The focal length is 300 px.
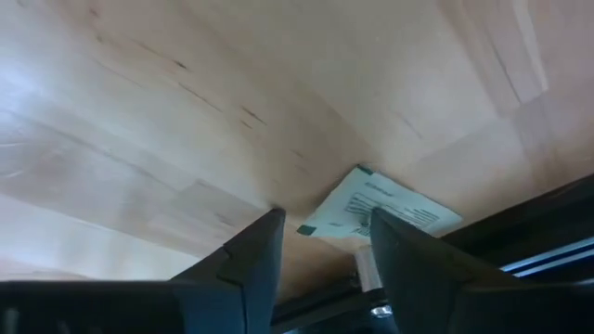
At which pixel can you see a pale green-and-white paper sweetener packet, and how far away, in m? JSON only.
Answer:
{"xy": [356, 199], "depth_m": 0.104}

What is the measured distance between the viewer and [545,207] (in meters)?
0.112

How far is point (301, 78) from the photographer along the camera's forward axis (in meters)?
0.069

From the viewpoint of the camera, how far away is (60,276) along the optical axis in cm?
13.0

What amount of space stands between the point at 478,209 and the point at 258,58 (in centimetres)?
10.4

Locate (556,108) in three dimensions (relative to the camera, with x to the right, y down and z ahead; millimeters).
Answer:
(71, -17, 83)

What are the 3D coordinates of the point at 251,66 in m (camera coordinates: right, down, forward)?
(-0.010, -0.022, 0.066)

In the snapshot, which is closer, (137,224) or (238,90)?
(238,90)

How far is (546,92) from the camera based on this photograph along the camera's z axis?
0.078 m

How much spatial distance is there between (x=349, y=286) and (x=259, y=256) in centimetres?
8.9

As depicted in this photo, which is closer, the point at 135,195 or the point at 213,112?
the point at 213,112

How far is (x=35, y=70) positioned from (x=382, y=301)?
0.129 metres

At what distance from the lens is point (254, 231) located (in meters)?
0.085

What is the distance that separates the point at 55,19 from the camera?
5.6 centimetres

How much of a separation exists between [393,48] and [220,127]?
45 millimetres

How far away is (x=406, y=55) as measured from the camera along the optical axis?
67 mm

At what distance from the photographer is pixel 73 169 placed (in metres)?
0.084
